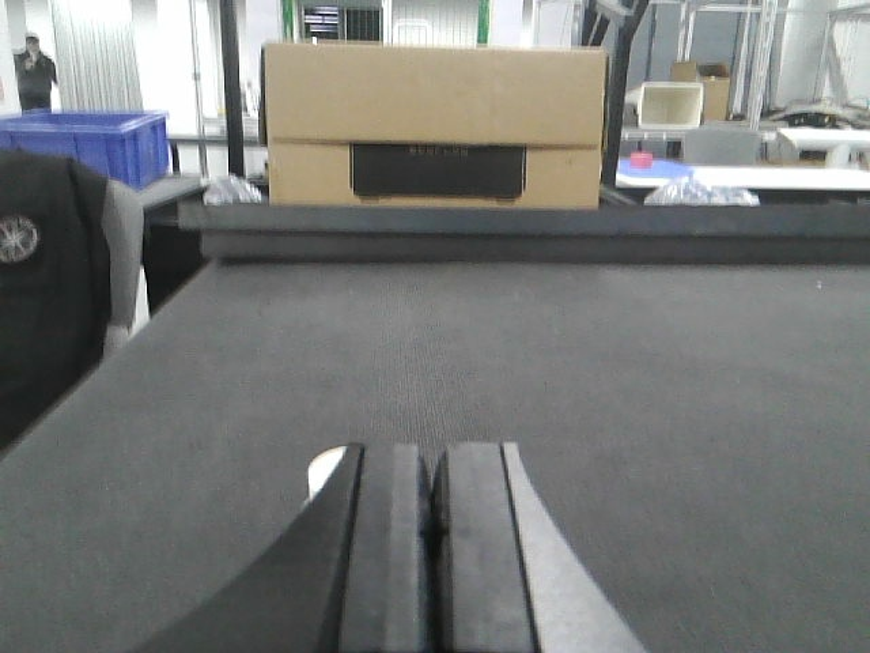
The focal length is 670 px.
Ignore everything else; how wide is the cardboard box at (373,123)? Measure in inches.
8.0
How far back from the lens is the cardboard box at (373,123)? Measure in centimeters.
89.0
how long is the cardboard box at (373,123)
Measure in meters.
0.447
